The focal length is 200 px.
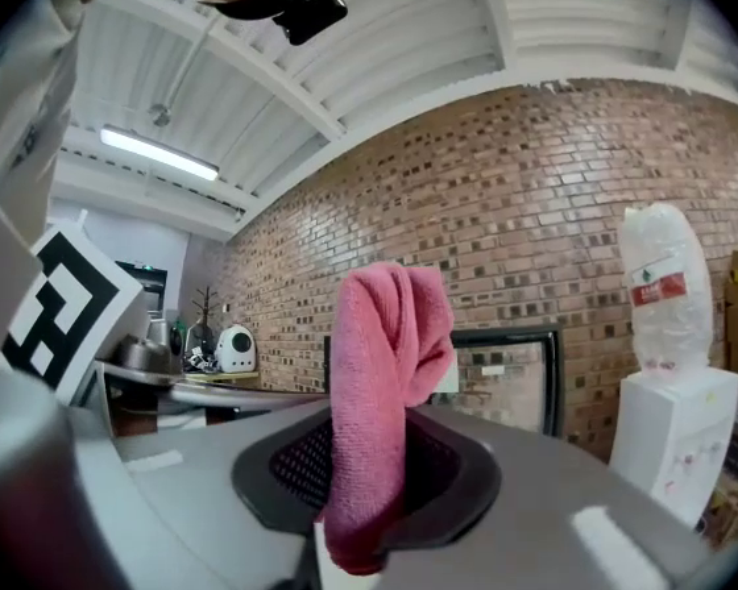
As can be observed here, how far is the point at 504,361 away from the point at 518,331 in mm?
83

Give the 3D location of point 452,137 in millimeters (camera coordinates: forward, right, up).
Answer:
(912, 469, 895)

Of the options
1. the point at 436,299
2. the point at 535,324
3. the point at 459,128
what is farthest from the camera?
the point at 459,128

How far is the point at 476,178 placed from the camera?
824 mm

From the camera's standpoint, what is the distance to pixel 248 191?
222.8cm

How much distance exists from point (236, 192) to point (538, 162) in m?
2.97

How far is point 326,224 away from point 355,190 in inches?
12.11

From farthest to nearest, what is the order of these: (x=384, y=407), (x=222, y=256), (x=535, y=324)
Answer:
(x=222, y=256) → (x=535, y=324) → (x=384, y=407)

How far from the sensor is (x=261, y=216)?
1.98 metres

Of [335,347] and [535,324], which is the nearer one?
[335,347]

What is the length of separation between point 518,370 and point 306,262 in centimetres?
136.0

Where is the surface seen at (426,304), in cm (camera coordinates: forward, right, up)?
(10.3, 3.0, -0.5)

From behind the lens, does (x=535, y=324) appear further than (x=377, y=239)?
No

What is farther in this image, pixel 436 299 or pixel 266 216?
pixel 266 216

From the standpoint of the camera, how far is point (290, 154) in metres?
1.79

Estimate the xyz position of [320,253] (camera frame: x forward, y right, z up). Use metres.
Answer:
(1.330, -0.328, 0.284)

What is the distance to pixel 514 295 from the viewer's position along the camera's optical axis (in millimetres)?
686

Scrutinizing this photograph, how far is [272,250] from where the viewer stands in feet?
5.64

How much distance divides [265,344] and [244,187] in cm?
201.7

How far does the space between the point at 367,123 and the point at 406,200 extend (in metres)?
0.92

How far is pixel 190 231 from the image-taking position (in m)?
2.21

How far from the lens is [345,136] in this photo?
1.41m

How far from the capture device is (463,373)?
1.437ft
